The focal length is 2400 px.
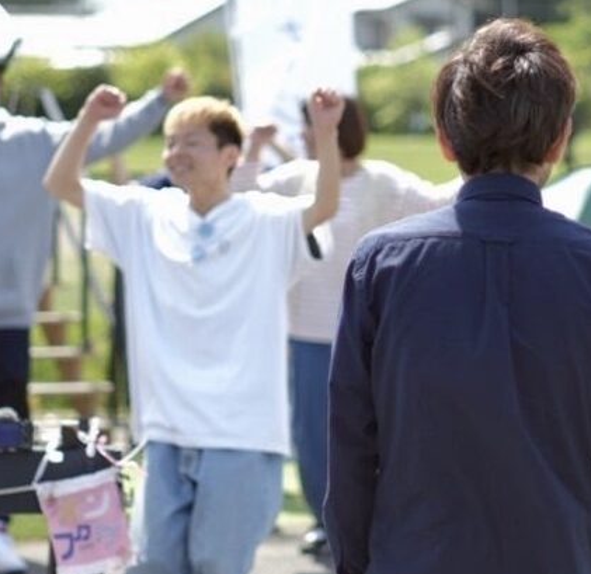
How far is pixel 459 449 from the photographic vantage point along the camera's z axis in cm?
400

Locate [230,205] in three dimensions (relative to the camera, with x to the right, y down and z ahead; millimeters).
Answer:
(-195, -245, 7224)

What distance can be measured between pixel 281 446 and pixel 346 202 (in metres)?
2.19

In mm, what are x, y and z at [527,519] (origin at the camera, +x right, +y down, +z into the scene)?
(387, 389, 3997)

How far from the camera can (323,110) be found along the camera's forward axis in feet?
21.6

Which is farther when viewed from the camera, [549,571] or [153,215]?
[153,215]

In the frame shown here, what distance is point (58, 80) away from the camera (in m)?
50.6

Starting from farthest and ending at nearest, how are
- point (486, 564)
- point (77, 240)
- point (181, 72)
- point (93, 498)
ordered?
point (77, 240)
point (181, 72)
point (93, 498)
point (486, 564)

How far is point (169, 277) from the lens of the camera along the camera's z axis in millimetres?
7214

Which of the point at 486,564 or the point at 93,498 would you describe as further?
the point at 93,498

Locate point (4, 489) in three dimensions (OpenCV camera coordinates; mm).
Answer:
(-794, 552, 6519)

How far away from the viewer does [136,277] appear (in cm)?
728

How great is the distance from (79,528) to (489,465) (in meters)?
2.68

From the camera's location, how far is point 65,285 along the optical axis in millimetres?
23990

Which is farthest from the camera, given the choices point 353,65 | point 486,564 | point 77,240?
point 77,240

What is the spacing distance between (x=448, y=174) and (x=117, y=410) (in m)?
34.3

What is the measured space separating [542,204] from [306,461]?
5443mm

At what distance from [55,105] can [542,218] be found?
11.6 m

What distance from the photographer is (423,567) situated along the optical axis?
401 cm

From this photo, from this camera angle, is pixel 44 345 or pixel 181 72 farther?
pixel 44 345

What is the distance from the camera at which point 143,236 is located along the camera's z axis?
7267 mm

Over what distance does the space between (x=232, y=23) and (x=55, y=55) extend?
18.6 feet

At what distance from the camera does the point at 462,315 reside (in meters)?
4.00
